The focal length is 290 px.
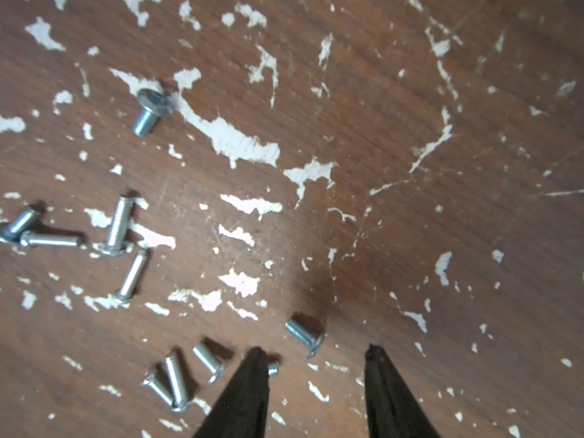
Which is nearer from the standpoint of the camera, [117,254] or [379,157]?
[379,157]

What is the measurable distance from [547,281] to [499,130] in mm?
55

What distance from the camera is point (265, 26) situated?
9.5 cm

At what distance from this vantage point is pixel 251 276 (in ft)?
0.394

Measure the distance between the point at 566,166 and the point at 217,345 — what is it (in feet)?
0.480

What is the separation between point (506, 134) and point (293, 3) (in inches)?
3.19

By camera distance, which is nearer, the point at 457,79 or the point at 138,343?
the point at 457,79

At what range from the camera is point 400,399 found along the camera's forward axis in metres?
0.074

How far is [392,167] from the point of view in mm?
99

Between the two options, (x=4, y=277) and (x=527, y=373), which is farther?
(x=4, y=277)

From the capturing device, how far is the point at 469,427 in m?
0.119

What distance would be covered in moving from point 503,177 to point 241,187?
9.3 centimetres

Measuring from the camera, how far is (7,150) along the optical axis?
127mm

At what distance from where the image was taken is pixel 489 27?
82 millimetres

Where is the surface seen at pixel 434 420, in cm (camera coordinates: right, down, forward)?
(6.0, 7.9, 12.1)

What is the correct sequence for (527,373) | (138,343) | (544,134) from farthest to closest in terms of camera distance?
(138,343)
(527,373)
(544,134)

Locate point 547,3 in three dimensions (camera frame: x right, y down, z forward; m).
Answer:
(0.077, -0.060, 0.078)

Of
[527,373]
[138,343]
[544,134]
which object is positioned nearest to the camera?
[544,134]

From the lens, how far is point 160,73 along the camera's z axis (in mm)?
106

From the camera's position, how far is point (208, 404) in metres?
0.141

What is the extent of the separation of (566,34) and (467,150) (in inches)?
1.62

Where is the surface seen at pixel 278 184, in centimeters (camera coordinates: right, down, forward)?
(-0.4, -1.2, 10.8)

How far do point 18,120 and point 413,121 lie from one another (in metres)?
0.154
